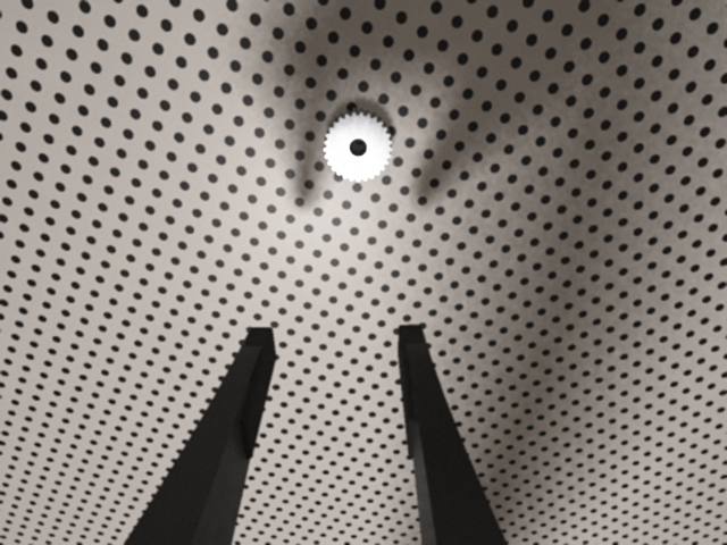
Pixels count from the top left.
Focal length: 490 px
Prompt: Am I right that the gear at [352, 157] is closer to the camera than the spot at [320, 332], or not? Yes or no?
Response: yes

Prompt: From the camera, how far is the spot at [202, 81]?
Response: 18.6 cm or so.

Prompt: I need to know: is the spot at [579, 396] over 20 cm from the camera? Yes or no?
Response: yes

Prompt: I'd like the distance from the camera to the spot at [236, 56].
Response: Looks like 18.2 cm.

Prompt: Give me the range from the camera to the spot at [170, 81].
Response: Somewhere near 18.6 cm.

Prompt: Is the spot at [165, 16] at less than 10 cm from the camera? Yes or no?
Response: no

